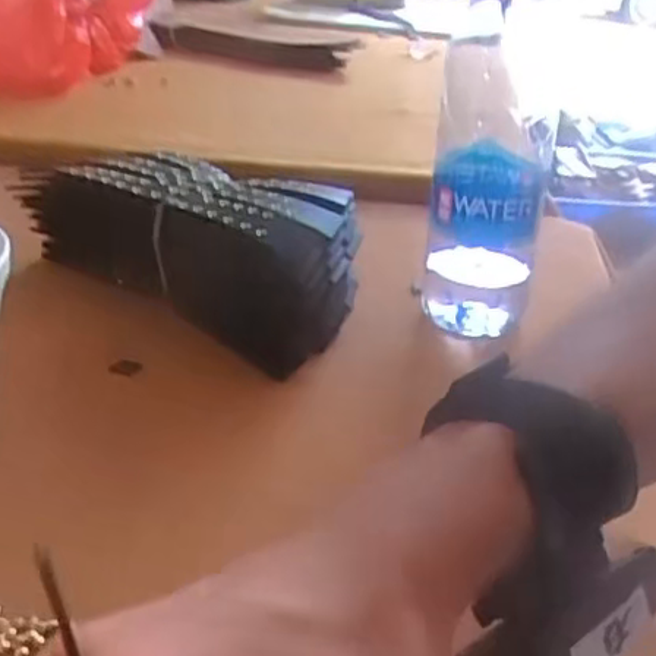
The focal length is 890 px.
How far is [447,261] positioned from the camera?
538 millimetres

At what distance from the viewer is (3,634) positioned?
0.994 feet

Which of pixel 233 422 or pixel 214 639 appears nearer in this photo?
pixel 214 639

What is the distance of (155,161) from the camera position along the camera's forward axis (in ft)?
1.897

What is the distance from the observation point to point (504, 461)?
9.36 inches

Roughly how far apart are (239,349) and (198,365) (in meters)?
0.032

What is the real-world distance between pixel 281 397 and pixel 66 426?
0.349 feet

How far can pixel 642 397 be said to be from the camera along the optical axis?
0.866 feet

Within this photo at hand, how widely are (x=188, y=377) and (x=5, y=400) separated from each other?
0.089 metres

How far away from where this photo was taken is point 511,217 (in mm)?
488

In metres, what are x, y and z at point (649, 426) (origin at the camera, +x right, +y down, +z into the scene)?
(0.098, 0.030, 0.269)

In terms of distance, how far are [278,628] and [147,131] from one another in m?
0.928

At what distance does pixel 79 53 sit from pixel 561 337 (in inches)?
32.25

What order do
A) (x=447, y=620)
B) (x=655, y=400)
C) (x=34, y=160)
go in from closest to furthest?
(x=447, y=620) < (x=655, y=400) < (x=34, y=160)

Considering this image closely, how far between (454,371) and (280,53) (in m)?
0.791

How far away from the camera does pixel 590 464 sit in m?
0.250

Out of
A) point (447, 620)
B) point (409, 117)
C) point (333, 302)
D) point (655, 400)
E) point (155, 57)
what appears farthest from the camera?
point (155, 57)

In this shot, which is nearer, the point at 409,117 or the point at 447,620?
the point at 447,620

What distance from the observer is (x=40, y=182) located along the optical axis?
1.806ft

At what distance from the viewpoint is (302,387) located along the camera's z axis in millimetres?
467

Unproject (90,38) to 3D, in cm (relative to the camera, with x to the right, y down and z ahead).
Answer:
(-26.6, -32.3, 100.7)

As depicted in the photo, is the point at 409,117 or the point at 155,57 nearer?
the point at 409,117

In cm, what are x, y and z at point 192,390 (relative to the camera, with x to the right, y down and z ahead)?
(-6.9, 3.2, 46.1)
